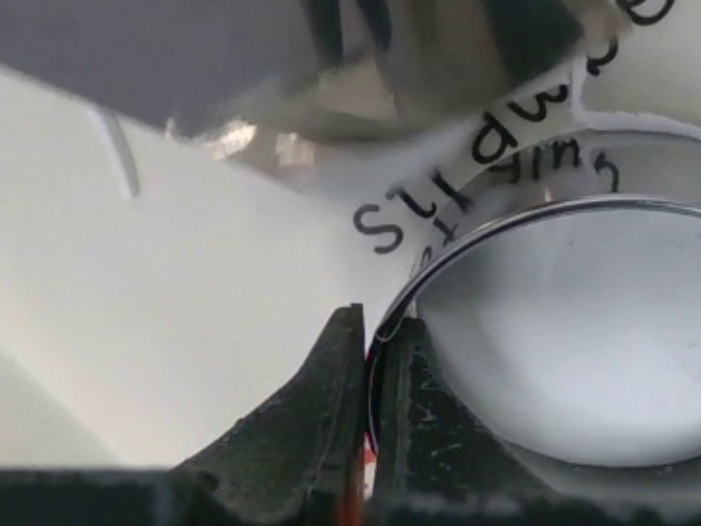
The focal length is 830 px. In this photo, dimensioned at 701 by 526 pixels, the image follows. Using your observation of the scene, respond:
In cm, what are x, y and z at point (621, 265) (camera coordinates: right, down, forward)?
(4.9, 0.1, 14.7)

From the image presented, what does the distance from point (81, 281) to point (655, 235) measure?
5.19 inches

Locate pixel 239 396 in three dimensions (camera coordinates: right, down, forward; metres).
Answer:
(-0.026, 0.032, 0.202)

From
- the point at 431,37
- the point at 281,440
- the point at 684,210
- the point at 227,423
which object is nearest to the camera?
the point at 281,440

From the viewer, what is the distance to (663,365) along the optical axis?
0.501 ft

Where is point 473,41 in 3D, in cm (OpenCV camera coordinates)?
(2.2, -4.0, 14.6)

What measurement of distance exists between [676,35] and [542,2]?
0.023 metres

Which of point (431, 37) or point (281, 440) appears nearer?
point (281, 440)

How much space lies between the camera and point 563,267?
0.150 meters

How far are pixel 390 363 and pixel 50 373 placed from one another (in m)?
0.133

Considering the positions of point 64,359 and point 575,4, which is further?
point 64,359

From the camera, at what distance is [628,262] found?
14.6 cm

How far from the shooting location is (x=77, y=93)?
6.98 inches

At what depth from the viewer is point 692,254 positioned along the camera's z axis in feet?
0.468

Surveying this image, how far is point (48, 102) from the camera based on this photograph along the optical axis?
7.22 inches

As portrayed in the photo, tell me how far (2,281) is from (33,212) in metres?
0.024

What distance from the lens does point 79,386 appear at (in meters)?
0.218

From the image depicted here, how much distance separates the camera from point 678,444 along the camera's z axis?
158 millimetres

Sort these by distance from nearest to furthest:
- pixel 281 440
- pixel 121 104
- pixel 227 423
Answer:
pixel 281 440 → pixel 121 104 → pixel 227 423

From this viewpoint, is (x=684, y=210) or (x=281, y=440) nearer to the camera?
(x=281, y=440)

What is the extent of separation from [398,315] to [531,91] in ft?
0.158

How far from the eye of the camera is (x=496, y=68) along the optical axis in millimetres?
147

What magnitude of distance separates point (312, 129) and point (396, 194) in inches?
0.83
